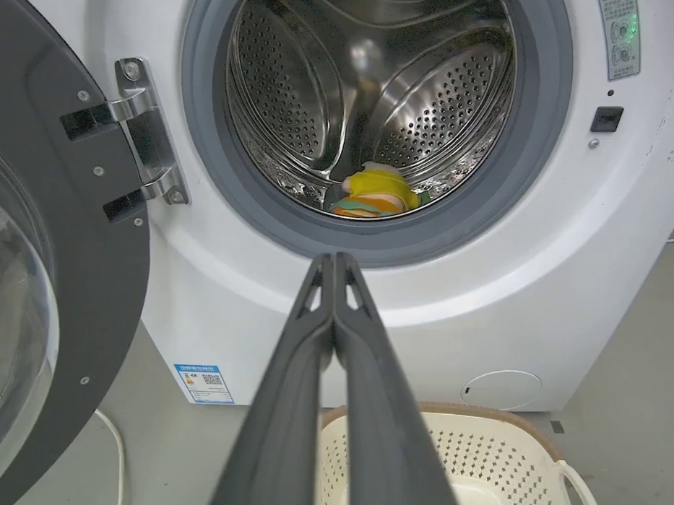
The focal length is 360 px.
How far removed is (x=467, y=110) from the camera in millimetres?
647

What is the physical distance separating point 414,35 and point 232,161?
42.2cm

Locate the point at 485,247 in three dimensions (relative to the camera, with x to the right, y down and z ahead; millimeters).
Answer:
(162, -5, 384)

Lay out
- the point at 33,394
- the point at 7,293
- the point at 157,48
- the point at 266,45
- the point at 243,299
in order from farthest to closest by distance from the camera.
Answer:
the point at 266,45, the point at 243,299, the point at 157,48, the point at 7,293, the point at 33,394

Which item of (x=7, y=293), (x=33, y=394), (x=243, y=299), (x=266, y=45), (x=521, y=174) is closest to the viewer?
(x=33, y=394)

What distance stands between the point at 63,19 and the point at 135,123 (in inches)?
3.56

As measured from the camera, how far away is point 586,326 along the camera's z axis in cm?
41.9

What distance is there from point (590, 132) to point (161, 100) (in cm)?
38.6

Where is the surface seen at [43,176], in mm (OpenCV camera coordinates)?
(-212, -55, 250)

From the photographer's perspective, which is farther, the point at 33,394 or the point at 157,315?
the point at 157,315

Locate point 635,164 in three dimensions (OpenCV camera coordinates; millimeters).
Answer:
(265, -78, 300)

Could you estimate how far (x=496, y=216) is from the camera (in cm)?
35.7

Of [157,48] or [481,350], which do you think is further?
[481,350]

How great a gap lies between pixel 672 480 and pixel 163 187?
0.769 meters

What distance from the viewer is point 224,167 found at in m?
0.349

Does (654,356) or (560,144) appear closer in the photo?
(560,144)

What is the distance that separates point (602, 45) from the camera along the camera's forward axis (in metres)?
0.259

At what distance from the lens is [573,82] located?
0.924ft

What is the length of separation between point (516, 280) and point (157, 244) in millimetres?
402

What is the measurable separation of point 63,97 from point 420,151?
58.7cm

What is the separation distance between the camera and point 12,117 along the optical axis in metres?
0.225

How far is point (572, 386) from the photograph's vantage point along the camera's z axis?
498 mm

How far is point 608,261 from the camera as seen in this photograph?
0.357 m
